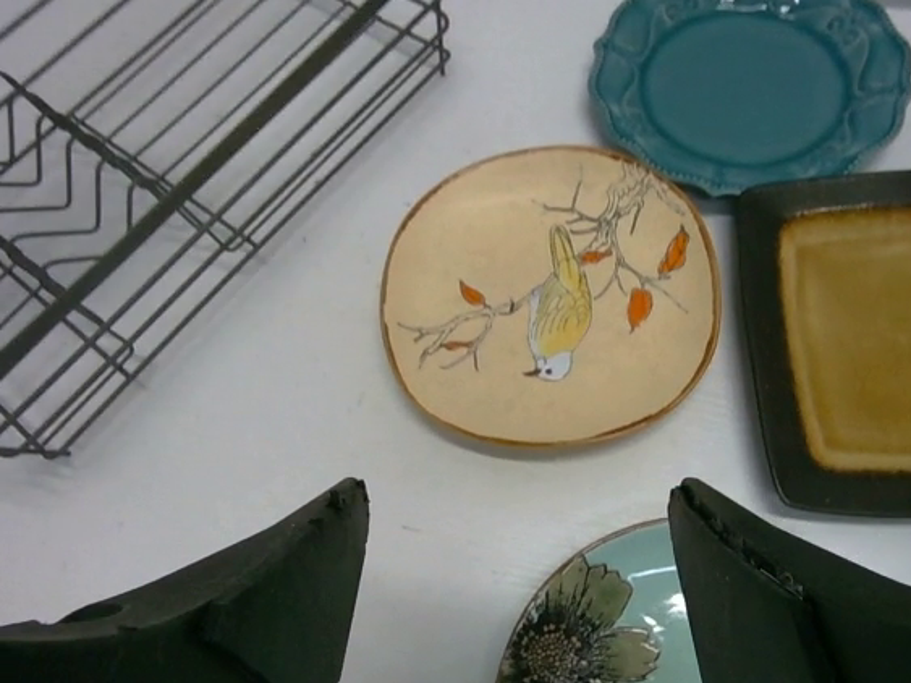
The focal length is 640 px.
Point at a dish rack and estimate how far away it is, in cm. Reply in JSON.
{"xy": [170, 128], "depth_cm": 47.6}
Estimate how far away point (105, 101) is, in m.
0.49
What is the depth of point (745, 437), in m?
0.35
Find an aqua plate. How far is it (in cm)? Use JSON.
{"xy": [735, 96], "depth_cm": 42.5}
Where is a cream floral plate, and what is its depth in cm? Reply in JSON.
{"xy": [552, 282], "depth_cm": 39.1}
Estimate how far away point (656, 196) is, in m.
0.39
